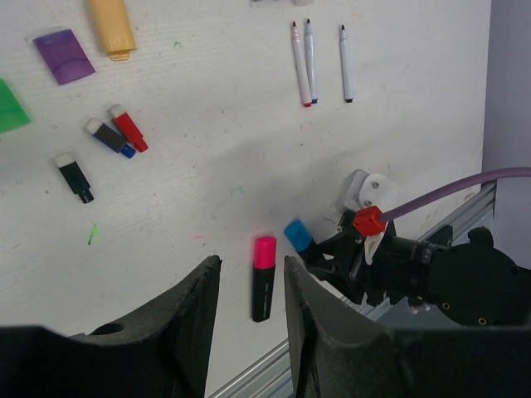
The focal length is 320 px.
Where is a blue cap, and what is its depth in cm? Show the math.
Pixel: (295, 231)
Opposite edges: (290, 224), (306, 247)
Size in the image = sqrt((306 - 290)**2 + (247 - 224)**2) = 28 px
Real size ~ 3.5 cm
Distance = focal length * real size / size in the image = 320 * 3.5 / 28 = 40.0 cm
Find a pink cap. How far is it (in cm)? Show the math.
Pixel: (266, 244)
Opposite edges: (264, 268), (266, 236)
Size in the image = sqrt((266 - 264)**2 + (268 - 236)**2) = 32 px
Real size ~ 3.6 cm
Distance = focal length * real size / size in the image = 320 * 3.6 / 32 = 36.0 cm
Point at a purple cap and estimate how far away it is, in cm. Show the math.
Pixel: (60, 49)
Opposite edges: (47, 65), (80, 46)
Size in the image = sqrt((80 - 47)**2 + (65 - 46)**2) = 38 px
Real size ~ 2.6 cm
Distance = focal length * real size / size in the image = 320 * 2.6 / 38 = 21.9 cm
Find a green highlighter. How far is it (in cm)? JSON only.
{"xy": [13, 116], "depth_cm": 21.3}
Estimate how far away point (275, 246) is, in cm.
37.2
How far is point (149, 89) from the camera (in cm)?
27.0
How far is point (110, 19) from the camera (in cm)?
23.0
